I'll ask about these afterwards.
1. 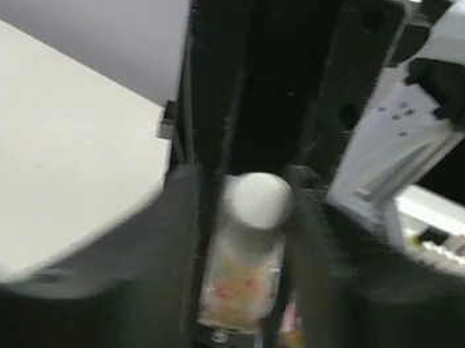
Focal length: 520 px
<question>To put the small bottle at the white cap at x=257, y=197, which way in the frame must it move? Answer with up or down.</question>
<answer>Up</answer>
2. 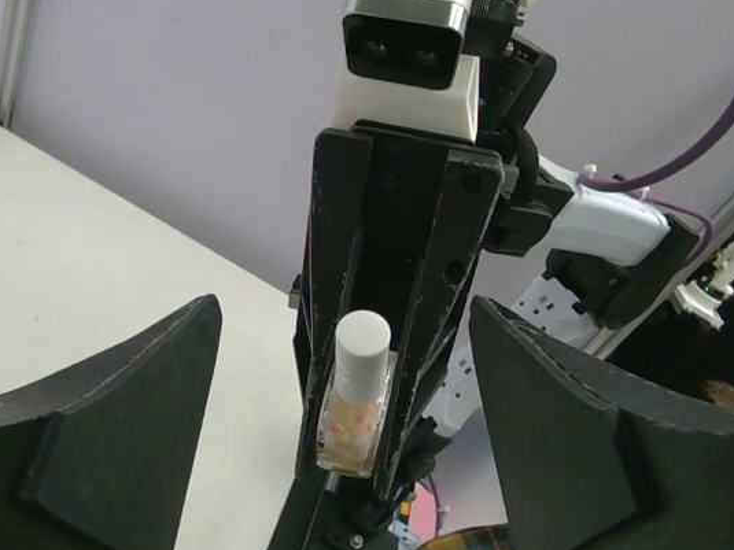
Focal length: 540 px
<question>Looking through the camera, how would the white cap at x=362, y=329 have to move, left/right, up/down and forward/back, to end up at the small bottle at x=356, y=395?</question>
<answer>Left 0.2 centimeters, down 2.1 centimeters, forward 0.8 centimeters</answer>
